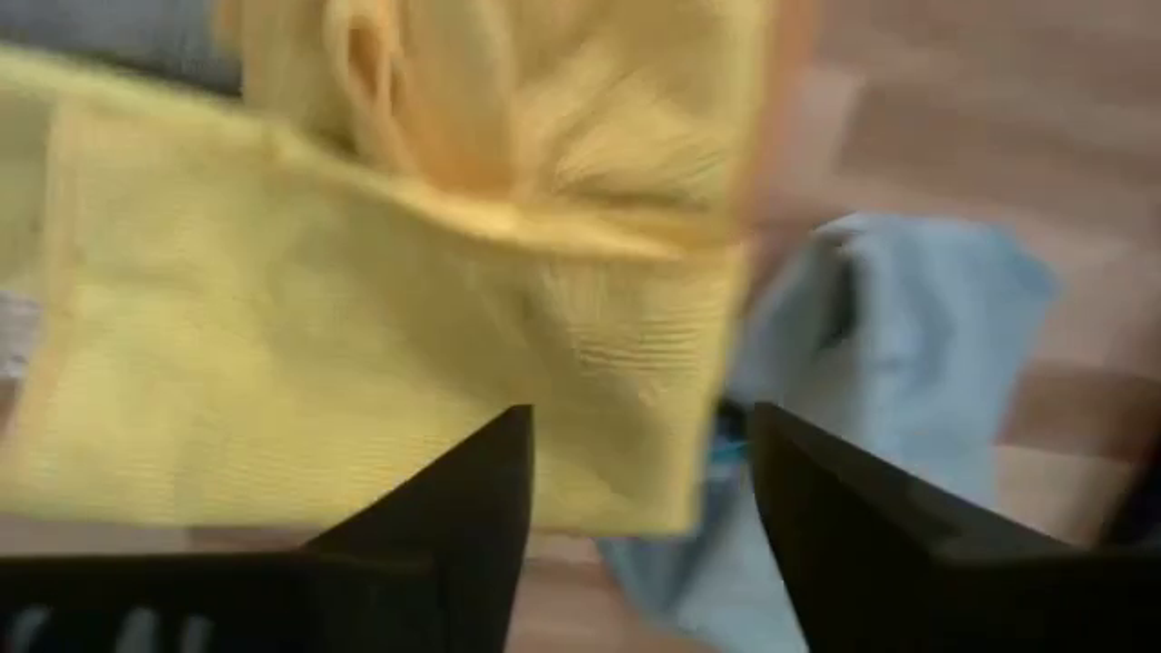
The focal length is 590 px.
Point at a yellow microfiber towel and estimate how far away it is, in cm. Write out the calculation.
Location: (312, 307)
Opposite edges: (40, 266), (744, 266)
Size in the image = 744 − 40 = 704 px
True size ≈ 16.7 cm
Depth = focal length × true size / size in the image = 590 × 16.7 / 704 = 14.0 cm
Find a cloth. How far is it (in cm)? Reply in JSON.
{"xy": [893, 323], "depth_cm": 20.6}
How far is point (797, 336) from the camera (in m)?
0.210
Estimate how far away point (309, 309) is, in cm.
15.3
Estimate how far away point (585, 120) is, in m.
0.152
